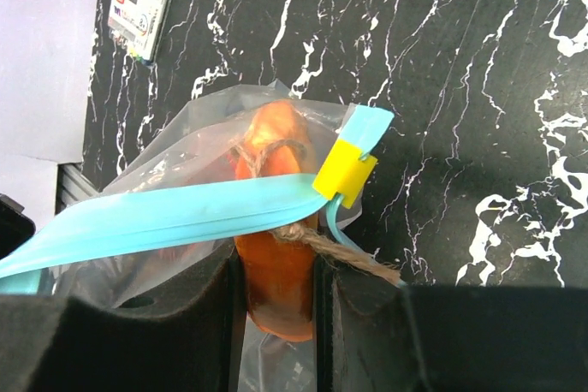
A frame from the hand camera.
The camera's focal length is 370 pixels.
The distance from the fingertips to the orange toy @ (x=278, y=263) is 0.03 m.
